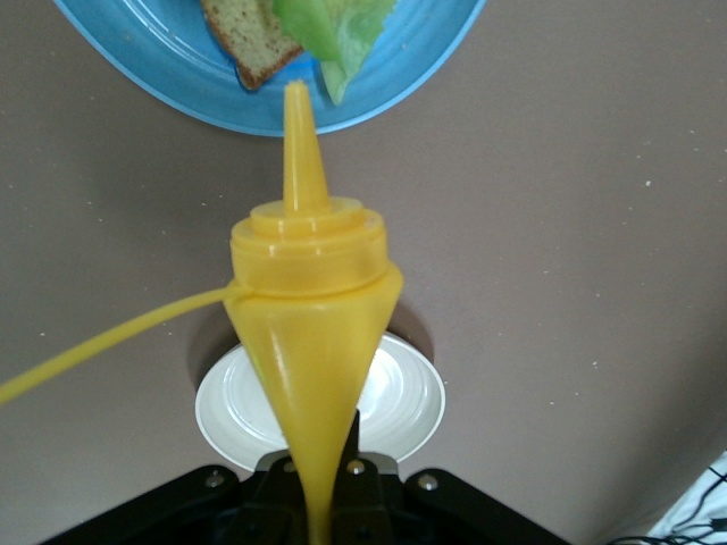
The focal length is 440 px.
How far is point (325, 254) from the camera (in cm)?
11.5
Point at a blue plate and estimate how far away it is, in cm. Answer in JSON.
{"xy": [160, 42], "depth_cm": 20.9}
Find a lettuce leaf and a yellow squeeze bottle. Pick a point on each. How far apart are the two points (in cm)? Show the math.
Lettuce leaf: at (336, 31), depth ≈ 19.8 cm
Yellow squeeze bottle: at (316, 277), depth ≈ 11.3 cm
Difference across the image ≈ 11.1 cm
Depth difference = 19.8 − 11.3 = 8.5 cm
Straight-line distance = √(difference across the image² + depth difference²) = √(11.1² + 8.5²) = 14.0 cm
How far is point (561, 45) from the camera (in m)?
0.235
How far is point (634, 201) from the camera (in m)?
0.294
